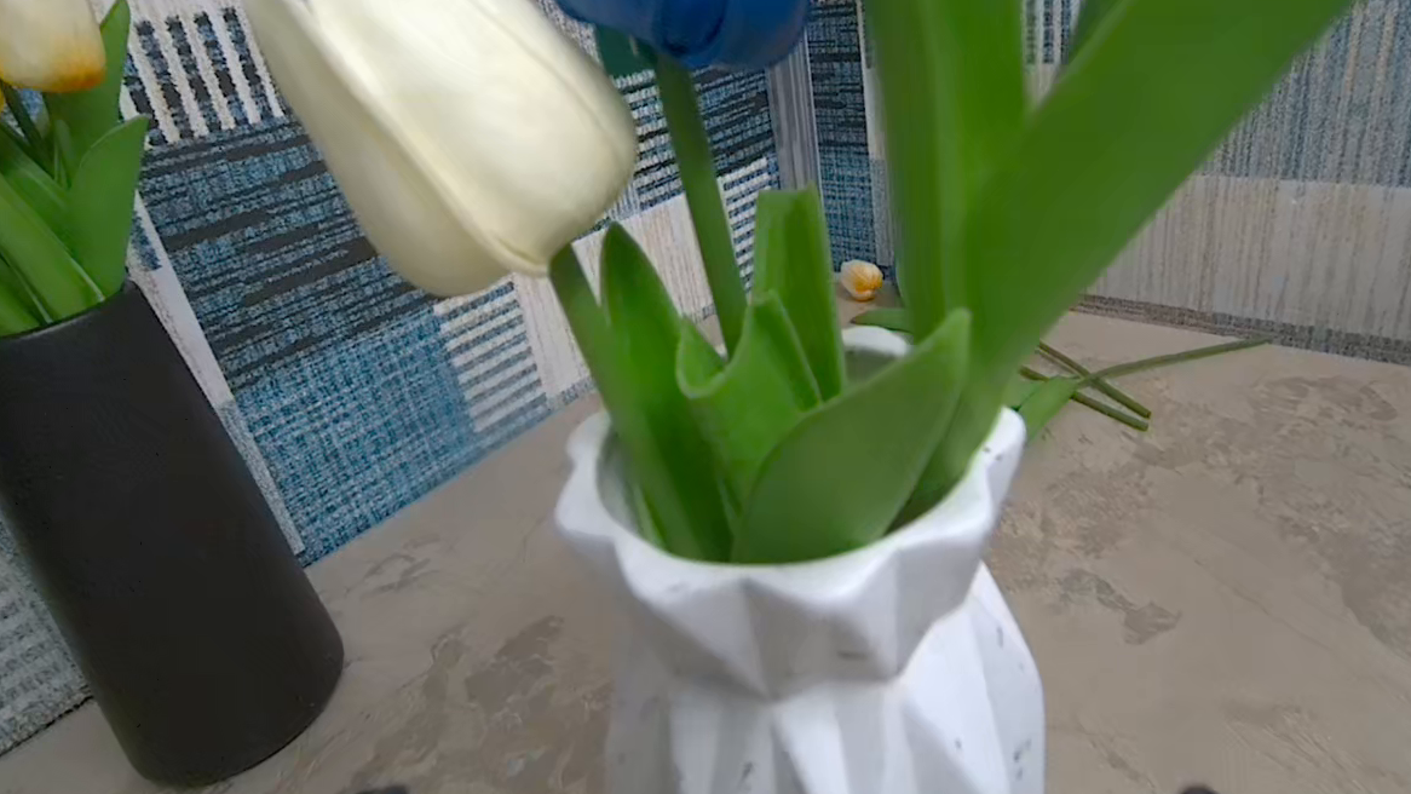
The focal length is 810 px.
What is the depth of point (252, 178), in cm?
50.9
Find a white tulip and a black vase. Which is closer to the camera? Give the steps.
White tulip: pixel (467, 124), depth: about 9.0 cm
Black vase: pixel (193, 617), depth: about 36.4 cm
Comparison: 9.0 < 36.4
Closer to the camera: white tulip
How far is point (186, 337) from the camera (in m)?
0.50
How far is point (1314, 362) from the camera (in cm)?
58.4
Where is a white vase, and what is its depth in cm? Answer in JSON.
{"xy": [830, 698], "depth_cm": 11.3}
